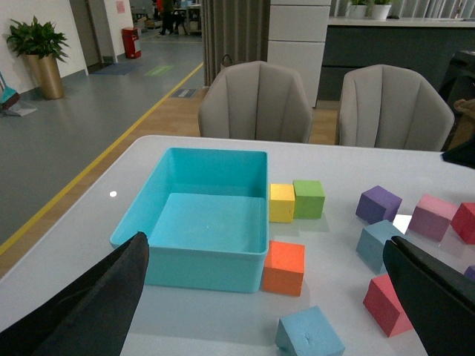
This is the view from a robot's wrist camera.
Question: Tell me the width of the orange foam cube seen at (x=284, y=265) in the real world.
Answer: Maybe 59 millimetres.

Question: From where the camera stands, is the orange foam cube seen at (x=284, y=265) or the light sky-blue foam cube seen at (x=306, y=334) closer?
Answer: Looks like the light sky-blue foam cube.

